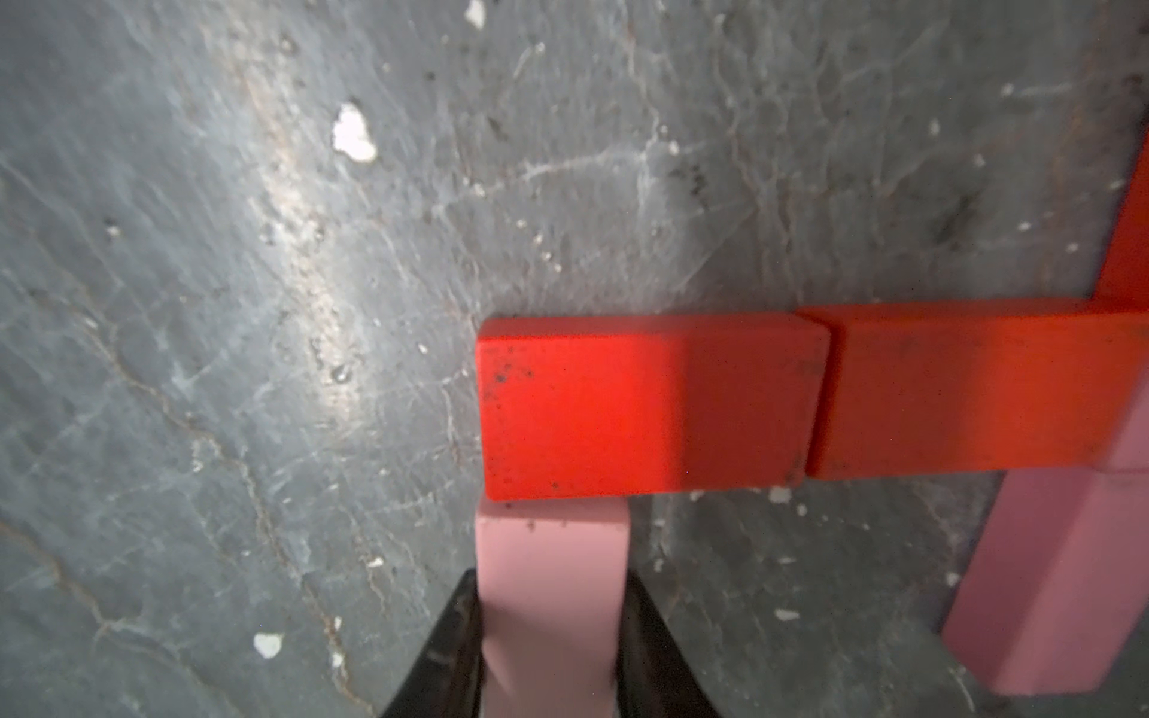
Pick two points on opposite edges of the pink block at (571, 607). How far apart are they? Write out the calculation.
Real size ≈ 2.8 cm
Edges: (482, 607), (620, 607)
Size in the image = 620 − 482 = 138 px
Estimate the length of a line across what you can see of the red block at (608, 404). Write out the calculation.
Real size ≈ 6.0 cm
Edges: (480, 410), (817, 395)
Size in the image = √((817 − 480)² + (410 − 395)²) = 337 px
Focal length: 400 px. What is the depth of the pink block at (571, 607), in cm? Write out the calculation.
Depth = focal length × real size / size in the image = 400 × 2.8 / 138 = 8.1 cm
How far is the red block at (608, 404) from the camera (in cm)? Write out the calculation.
Depth = focal length × real size / size in the image = 400 × 6.0 / 337 = 7.1 cm
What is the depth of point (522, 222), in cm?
7.5
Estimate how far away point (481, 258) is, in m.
0.076
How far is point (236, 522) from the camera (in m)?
0.090
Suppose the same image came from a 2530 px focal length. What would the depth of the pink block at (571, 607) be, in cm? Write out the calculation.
Depth = focal length × real size / size in the image = 2530 × 2.8 / 138 = 51.3 cm
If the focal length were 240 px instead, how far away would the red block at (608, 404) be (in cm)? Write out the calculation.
Depth = focal length × real size / size in the image = 240 × 6.0 / 337 = 4.3 cm
